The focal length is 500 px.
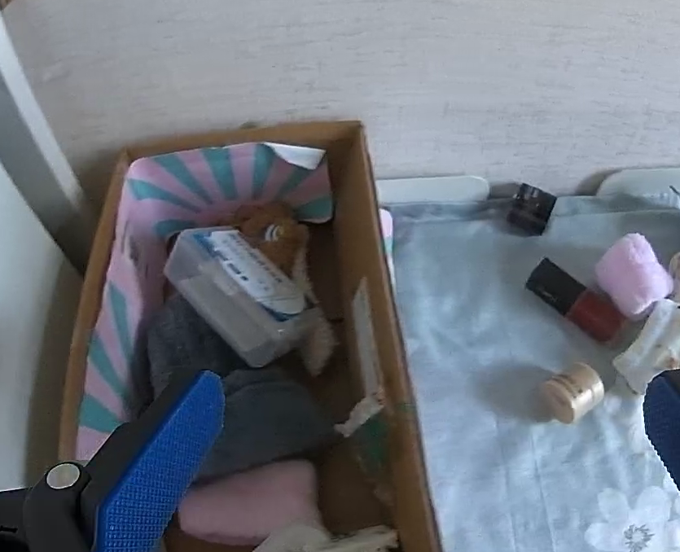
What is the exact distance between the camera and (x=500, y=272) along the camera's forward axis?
0.378 m

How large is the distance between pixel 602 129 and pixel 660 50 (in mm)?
86

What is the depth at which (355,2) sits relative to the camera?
0.267 m

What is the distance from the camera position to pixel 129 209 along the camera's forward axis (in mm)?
336

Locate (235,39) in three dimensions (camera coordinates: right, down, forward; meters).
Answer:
(-0.069, -0.143, 0.282)

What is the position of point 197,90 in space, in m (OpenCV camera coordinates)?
(-0.099, -0.121, 0.312)

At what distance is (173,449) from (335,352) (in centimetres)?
25.7

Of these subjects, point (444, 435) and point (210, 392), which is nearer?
point (210, 392)

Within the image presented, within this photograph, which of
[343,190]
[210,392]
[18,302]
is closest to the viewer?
[210,392]

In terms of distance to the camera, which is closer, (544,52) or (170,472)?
(170,472)

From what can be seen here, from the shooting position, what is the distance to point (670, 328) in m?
0.307

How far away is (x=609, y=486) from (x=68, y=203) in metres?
0.423

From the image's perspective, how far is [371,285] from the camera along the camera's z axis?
0.281 metres

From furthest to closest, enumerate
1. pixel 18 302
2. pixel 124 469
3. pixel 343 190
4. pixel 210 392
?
pixel 343 190
pixel 18 302
pixel 210 392
pixel 124 469

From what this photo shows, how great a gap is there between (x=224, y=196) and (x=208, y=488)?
0.210 m

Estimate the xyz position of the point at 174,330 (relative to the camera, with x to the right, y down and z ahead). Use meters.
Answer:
(-0.105, 0.035, 0.305)

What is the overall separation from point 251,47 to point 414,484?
26.4cm

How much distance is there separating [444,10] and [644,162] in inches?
9.54

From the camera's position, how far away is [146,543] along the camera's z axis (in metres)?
0.077

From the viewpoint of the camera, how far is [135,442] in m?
0.086

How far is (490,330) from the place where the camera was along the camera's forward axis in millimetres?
353

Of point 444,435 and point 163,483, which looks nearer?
point 163,483

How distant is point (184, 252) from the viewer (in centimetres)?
31.0
